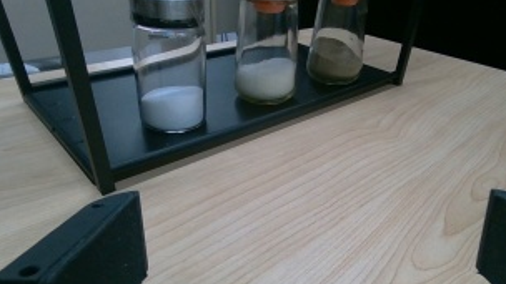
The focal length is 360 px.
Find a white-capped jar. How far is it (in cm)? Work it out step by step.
Pixel: (333, 67)
Edges: (314, 29), (364, 35)
Apparent size = sqrt((364 - 314)^2 + (35 - 29)^2) = 50 px
Actual size: about 5.9 cm
Distance from the camera = focal length * actual size / apparent size = 360 * 5.9 / 50 = 42.5 cm
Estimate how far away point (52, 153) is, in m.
0.299
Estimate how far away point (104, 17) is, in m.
1.401
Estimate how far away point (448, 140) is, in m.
0.367
